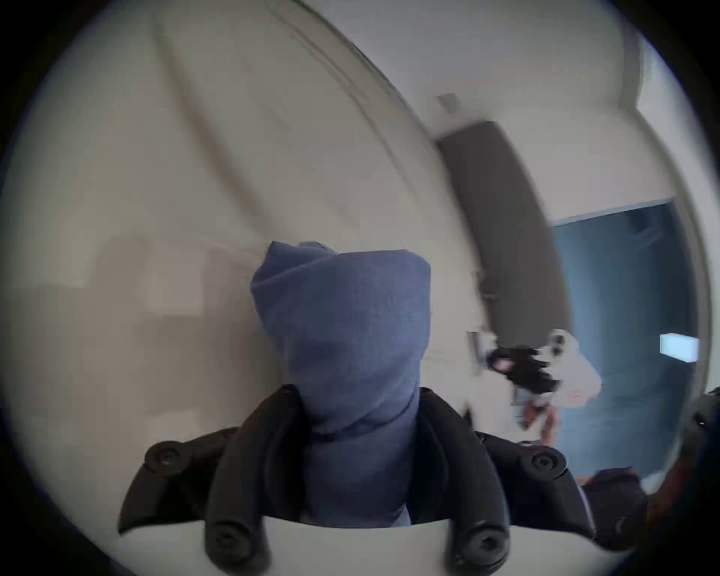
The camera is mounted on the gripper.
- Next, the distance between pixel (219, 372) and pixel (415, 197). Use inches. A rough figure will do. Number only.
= 19
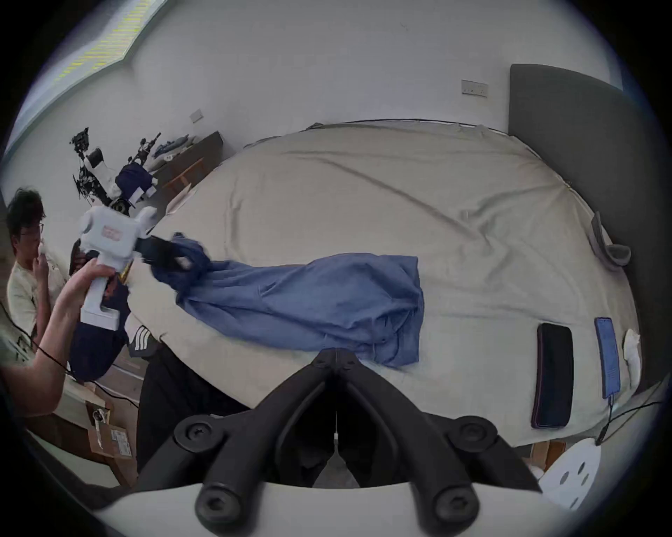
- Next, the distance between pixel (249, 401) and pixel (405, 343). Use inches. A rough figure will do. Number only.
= 9
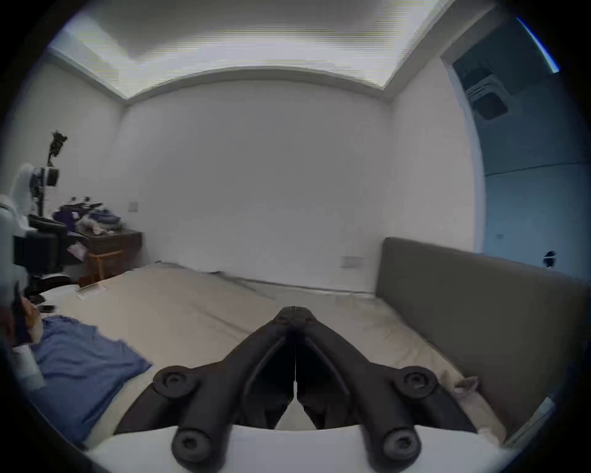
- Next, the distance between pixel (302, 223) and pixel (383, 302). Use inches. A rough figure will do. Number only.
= 35
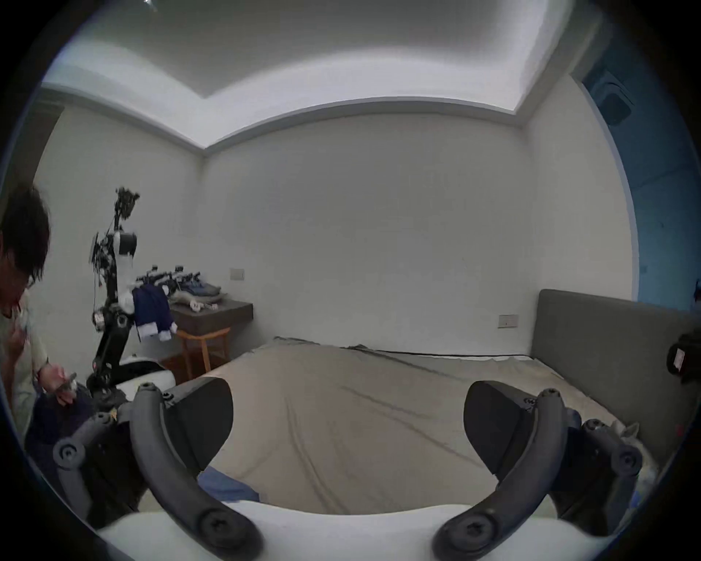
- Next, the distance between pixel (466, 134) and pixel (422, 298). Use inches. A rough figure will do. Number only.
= 52
